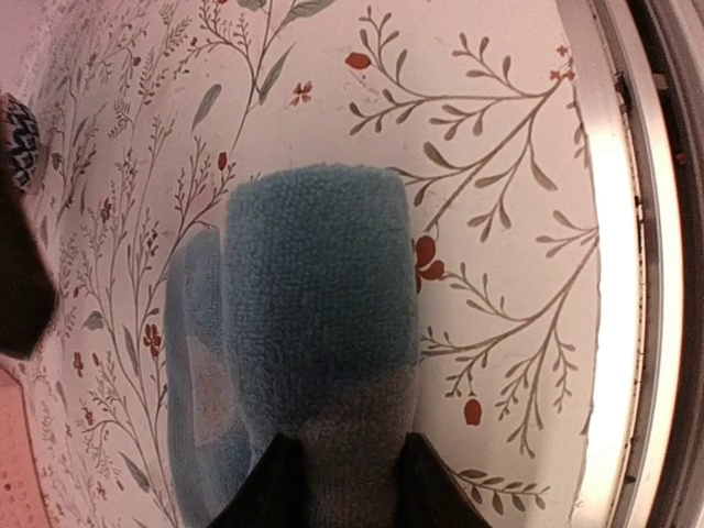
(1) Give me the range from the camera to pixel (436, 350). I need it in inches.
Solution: Depth: 4.3 inches.
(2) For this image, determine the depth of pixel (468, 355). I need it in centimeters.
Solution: The camera is 10.5 centimeters from pixel (468, 355).
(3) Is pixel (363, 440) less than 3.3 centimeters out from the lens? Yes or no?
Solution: no
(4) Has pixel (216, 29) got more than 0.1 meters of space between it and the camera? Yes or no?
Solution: yes
